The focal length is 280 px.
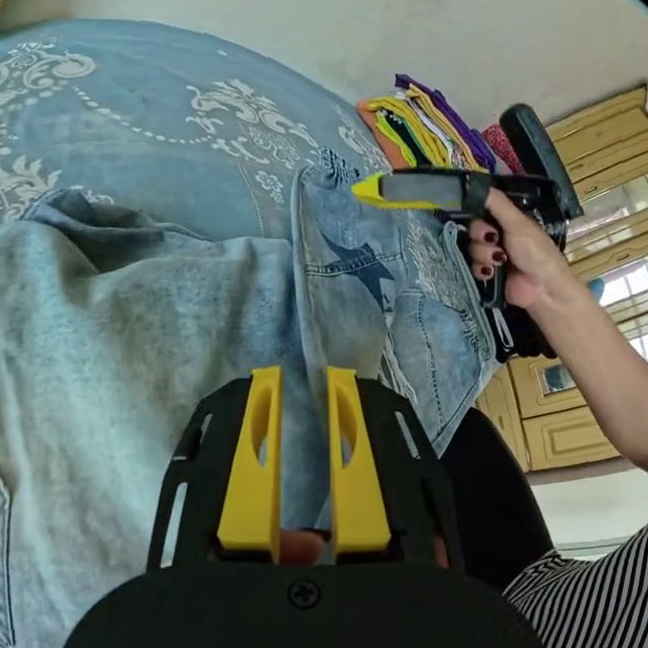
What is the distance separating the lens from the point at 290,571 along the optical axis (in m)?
0.041

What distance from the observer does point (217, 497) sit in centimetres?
6.1

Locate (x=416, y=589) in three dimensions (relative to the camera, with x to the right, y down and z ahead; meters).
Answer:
(0.020, 0.052, 0.038)

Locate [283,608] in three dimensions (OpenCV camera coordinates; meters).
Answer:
(-0.007, 0.052, 0.034)

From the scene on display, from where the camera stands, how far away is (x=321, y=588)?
0.039 metres

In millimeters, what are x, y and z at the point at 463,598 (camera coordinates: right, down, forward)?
(31, 54, 36)

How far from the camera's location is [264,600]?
3.5 centimetres

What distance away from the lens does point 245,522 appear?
0.055 m

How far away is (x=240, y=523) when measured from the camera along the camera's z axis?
0.180ft

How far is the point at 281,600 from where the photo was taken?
0.118 ft

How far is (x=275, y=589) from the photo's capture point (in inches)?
1.49

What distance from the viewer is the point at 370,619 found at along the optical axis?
0.109ft
